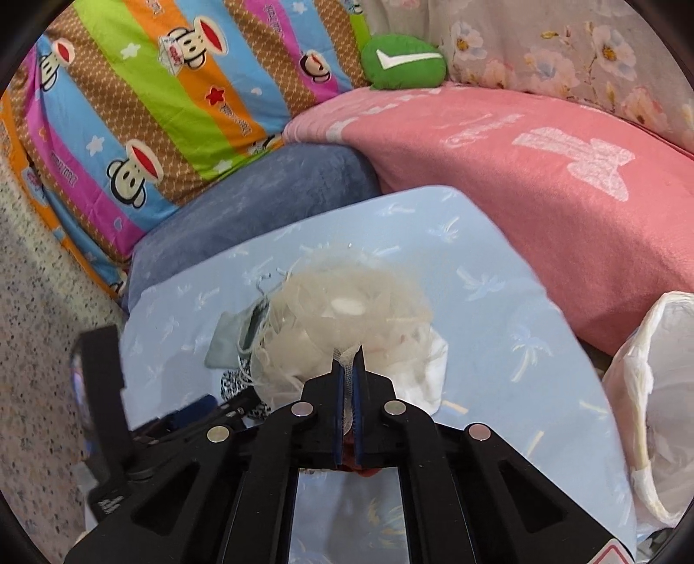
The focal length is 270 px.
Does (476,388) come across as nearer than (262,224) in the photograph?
Yes

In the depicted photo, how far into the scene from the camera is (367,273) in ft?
0.671

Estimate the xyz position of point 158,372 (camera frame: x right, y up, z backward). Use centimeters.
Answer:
(-25.6, -10.9, -28.4)

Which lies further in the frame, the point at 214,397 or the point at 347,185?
the point at 347,185

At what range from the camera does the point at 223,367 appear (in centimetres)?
25.6

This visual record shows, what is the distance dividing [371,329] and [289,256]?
219 millimetres

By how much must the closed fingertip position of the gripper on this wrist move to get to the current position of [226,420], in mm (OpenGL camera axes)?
(-76, -42, -9)

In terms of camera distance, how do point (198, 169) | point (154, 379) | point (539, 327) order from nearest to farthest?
1. point (539, 327)
2. point (154, 379)
3. point (198, 169)

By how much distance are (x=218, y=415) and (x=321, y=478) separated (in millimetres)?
88

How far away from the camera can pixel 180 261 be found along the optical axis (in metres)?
0.502

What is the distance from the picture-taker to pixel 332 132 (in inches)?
25.40

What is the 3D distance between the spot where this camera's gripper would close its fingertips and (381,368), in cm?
3.3

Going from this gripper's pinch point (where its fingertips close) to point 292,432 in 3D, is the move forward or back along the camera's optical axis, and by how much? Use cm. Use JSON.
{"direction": "back", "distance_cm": 6.0}

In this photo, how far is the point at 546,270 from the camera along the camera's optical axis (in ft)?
1.060

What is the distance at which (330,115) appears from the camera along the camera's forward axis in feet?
2.375

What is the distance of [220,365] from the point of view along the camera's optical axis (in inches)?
10.06

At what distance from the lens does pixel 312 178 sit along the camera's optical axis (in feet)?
1.989

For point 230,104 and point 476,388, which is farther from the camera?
point 230,104

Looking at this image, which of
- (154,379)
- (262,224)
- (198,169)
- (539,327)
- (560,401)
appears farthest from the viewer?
(198,169)

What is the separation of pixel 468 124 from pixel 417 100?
12.20 inches

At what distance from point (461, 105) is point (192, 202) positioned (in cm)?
85.6

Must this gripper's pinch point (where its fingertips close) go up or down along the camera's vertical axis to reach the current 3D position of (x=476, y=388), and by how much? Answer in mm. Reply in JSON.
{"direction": "down", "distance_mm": 36}

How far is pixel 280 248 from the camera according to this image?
37.2 centimetres

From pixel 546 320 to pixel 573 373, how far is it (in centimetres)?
5.6

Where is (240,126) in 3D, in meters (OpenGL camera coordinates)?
(-0.361, 0.550, -0.716)

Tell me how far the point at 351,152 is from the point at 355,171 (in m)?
0.053

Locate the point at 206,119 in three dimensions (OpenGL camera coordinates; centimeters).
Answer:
(-44.5, 54.0, -62.6)
